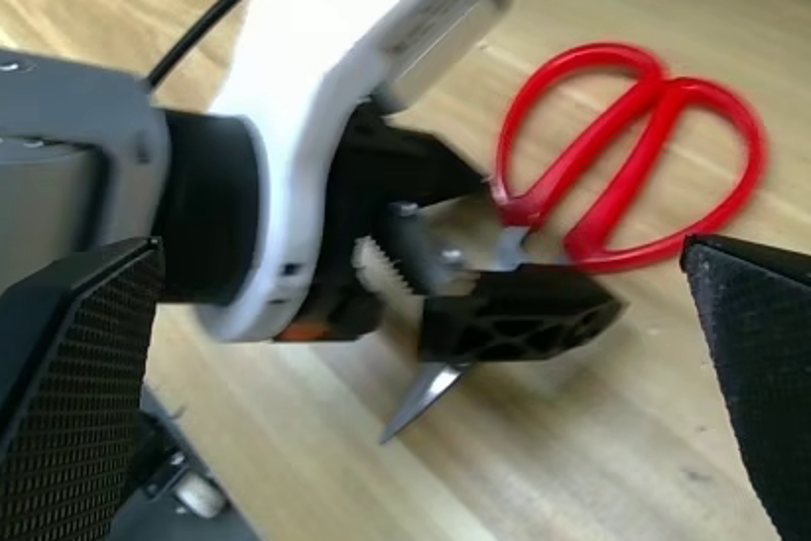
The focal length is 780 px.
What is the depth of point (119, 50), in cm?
42.8
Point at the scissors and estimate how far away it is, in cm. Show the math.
Position in the image: (658, 95)
Endpoints: (495, 158), (766, 158)
Span in pixels = 766 - 495 = 271 px
True span ~ 9.3 cm
Distance from the camera = focal length * true span / span in pixels = 780 * 9.3 / 271 = 26.8 cm
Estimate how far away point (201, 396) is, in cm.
29.4
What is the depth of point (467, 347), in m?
0.214
